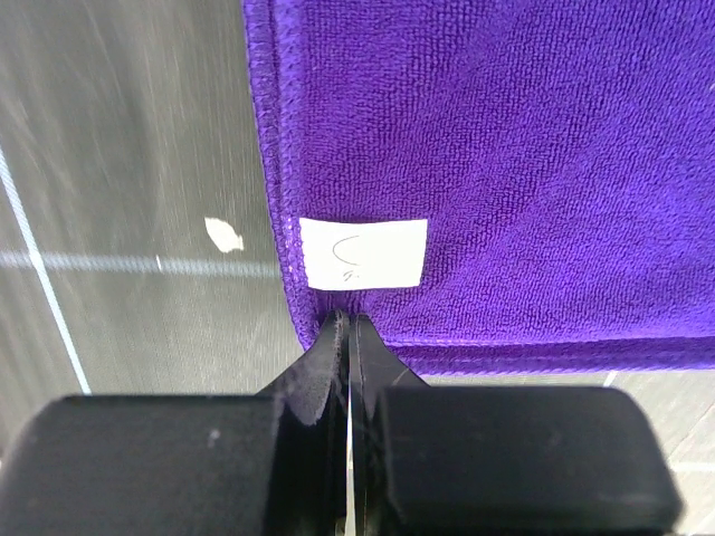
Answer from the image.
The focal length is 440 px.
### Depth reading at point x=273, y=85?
Around 106 mm

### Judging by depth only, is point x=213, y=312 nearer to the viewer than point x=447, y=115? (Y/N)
N

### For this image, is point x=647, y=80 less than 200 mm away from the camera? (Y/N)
Y

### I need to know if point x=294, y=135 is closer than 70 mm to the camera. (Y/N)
N

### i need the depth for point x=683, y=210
Around 129 mm

